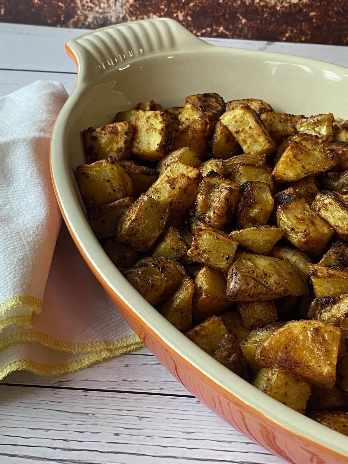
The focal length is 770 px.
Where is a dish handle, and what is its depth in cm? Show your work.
Position in the image: (128, 44)
Edges: (69, 55), (208, 44)
Size in pixels = √((208 - 69)² + (55 - 44)²) = 139 px
Real size ≈ 8.9 cm
Depth = focal length · real size / size in pixels = 770 · 8.9 / 139 = 49.3 cm
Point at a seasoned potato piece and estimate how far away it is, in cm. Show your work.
Position in the image: (303, 351)
Edges: (258, 346), (337, 355)
Size in pixels = √((337 - 258)² + (355 - 346)²) = 80 px
Real size ≈ 3.6 cm
Depth = focal length · real size / size in pixels = 770 · 3.6 / 80 = 34.6 cm
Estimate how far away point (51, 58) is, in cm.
66.2
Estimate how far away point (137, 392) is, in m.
0.414
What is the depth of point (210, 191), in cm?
41.0
